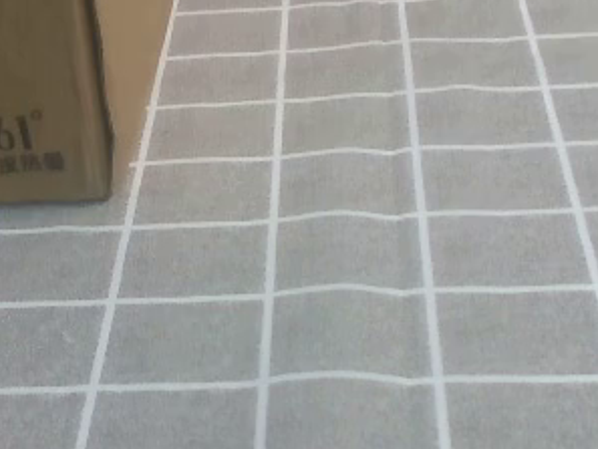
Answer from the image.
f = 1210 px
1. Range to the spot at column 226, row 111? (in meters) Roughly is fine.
approximately 0.45 m
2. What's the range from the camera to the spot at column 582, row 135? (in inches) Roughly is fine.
approximately 17 in
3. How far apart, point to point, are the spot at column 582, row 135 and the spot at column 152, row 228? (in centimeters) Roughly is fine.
approximately 15 cm
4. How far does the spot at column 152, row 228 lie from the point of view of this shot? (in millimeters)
approximately 396 mm
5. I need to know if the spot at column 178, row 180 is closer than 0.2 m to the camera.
no
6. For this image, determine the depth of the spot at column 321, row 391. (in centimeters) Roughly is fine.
approximately 33 cm
